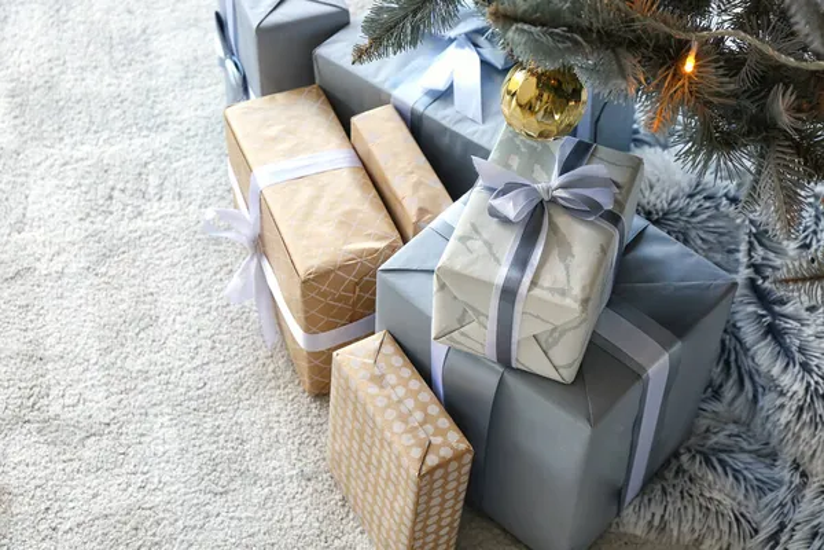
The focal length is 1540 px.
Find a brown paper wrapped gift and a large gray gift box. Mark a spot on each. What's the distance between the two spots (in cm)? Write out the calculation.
Brown paper wrapped gift: pixel (311, 223), depth ~ 173.4 cm
Large gray gift box: pixel (438, 107), depth ~ 180.7 cm
Offset across the image ~ 20.1 cm
Depth offset = 180.7 - 173.4 = 7.3 cm
Total distance = sqrt(offset across the image**2 + depth offset**2) = sqrt(20.1**2 + 7.3**2) = 21.4 cm
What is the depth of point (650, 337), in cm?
155.6
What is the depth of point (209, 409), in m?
1.818
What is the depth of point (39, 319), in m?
1.905
